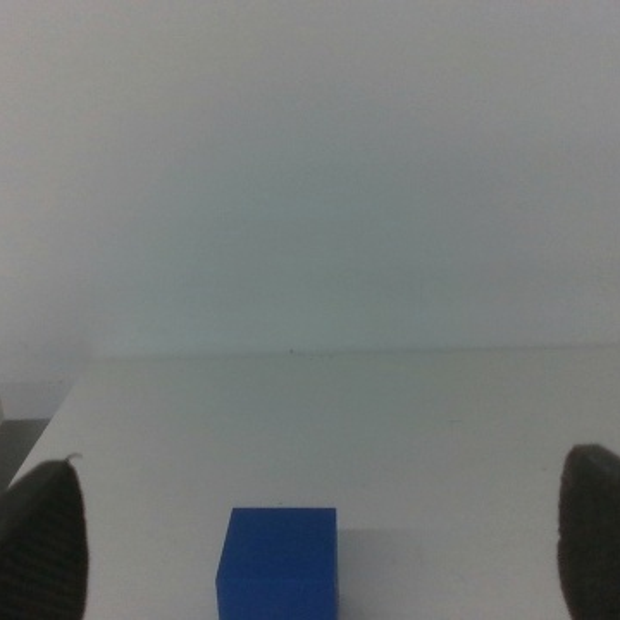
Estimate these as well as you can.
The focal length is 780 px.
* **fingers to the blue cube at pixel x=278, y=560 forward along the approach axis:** 182 mm
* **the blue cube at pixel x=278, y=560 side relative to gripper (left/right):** left
